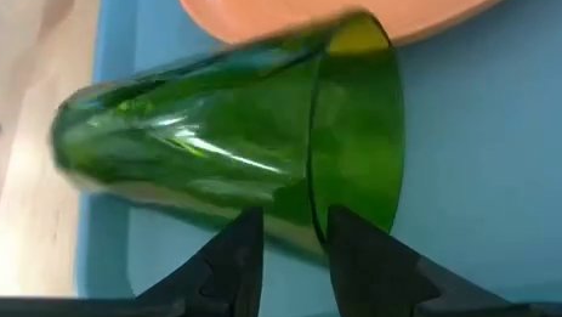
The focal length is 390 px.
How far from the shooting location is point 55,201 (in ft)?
0.927

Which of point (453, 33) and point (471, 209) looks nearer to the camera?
point (471, 209)

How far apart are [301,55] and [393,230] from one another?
0.094 metres

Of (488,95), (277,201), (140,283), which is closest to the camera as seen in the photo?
(277,201)

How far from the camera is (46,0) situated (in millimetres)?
410

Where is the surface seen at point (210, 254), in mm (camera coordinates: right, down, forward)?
(-14, 18, 75)

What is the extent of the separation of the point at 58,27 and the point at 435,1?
1.145ft

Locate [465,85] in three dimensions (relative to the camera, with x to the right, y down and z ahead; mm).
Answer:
(88, -35, 193)

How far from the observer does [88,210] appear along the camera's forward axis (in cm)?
23.2

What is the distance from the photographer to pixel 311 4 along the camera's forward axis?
0.803 feet

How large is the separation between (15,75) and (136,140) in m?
0.322

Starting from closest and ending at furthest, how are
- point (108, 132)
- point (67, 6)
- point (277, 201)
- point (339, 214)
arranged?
point (339, 214), point (277, 201), point (108, 132), point (67, 6)

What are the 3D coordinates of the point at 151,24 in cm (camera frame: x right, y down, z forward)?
(-10.6, -10.9, 31.2)

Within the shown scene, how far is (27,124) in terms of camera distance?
336 mm

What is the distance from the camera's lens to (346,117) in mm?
170

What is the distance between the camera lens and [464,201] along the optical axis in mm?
174

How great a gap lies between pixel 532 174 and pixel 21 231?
0.327 m

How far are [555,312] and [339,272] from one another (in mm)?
62

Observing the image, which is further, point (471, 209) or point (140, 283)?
point (140, 283)

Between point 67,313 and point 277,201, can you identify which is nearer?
point 67,313

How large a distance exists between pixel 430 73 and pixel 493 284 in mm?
103

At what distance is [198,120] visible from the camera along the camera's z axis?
0.135 meters

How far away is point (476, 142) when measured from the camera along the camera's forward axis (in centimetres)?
18.1
